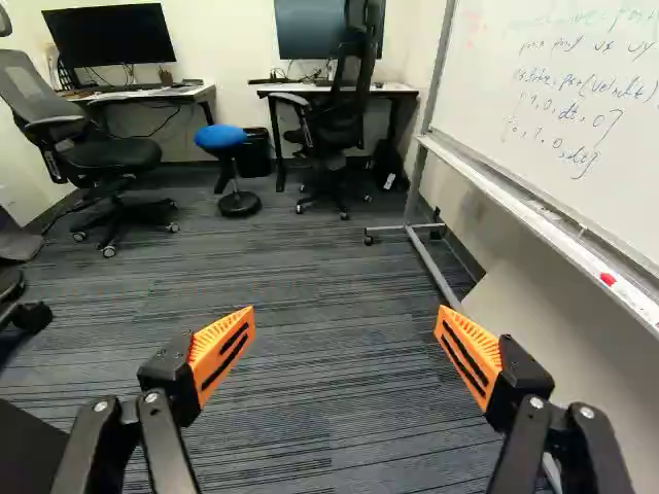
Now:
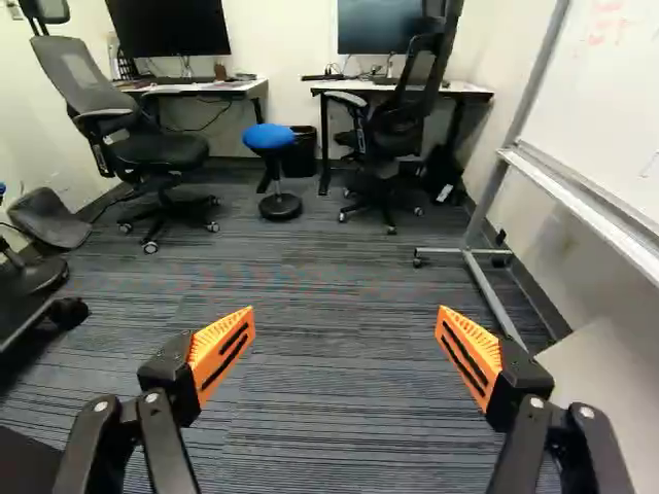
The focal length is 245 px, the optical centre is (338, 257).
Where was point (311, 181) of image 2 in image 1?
[267, 180]
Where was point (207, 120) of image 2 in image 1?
[156, 126]
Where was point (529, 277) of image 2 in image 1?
[459, 243]
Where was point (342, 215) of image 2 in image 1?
[298, 207]
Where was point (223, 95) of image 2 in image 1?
[171, 100]
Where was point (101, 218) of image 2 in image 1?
[52, 230]
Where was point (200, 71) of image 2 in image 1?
[145, 78]
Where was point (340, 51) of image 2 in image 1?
[282, 57]
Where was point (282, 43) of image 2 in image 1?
[226, 50]
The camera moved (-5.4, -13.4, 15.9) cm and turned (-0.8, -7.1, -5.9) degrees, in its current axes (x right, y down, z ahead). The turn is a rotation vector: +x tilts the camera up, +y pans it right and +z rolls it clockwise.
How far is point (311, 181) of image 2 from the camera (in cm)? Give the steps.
Match in image 1: (267, 180)
Lens distortion: small
Corrected for the turn = (267, 180) rotated by (0.8, 7.1, 5.9) degrees = (307, 173)
Shift in y = 173 - 181 = -8 px, too small to triangulate
Depth ≈ 233.3 cm
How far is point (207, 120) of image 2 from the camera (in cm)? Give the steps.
Match in image 1: (156, 126)
Lens distortion: small
Corrected for the turn = (156, 126) rotated by (0.8, 7.1, 5.9) degrees = (211, 116)
Shift in x = 211 - 207 = 4 px, too small to triangulate
Depth ≈ 233.2 cm
